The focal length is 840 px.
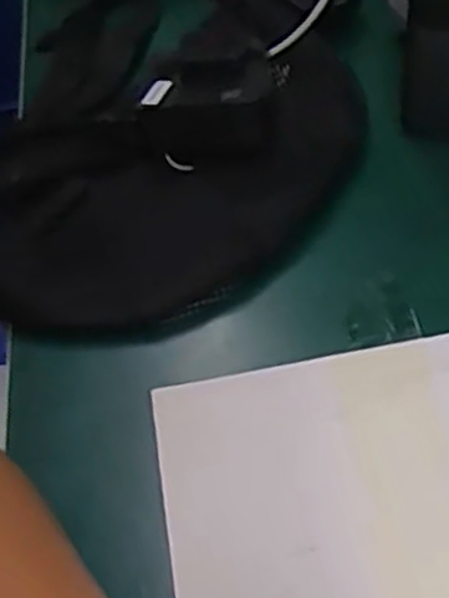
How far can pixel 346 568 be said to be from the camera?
34.4 centimetres

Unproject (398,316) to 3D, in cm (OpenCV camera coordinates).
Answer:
(8.7, 0.9, 42.2)

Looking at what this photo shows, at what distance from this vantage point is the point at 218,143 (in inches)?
19.43

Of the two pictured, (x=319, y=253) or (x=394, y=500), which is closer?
(x=394, y=500)

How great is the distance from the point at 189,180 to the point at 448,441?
219 millimetres

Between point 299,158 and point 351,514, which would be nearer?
point 351,514

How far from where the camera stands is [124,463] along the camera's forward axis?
1.256 ft

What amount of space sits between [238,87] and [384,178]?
0.099 metres

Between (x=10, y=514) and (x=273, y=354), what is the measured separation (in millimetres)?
147

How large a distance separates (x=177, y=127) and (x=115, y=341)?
138 millimetres

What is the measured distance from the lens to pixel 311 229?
0.471 metres

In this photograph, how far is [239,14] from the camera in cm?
59.3

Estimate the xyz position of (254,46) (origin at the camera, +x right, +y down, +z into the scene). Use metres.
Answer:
(0.018, -0.150, 0.496)

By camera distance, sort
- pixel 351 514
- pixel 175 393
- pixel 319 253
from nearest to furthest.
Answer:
pixel 351 514 < pixel 175 393 < pixel 319 253

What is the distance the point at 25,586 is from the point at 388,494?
0.155 meters

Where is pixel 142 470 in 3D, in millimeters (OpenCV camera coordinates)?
(-37, 77, 381)

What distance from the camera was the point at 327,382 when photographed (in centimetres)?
40.1

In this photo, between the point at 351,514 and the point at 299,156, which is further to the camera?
the point at 299,156

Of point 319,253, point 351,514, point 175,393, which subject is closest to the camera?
point 351,514

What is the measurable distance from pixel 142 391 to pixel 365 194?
0.173 meters

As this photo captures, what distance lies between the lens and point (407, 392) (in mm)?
390

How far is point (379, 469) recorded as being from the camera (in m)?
0.369

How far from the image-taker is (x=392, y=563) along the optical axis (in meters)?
0.344
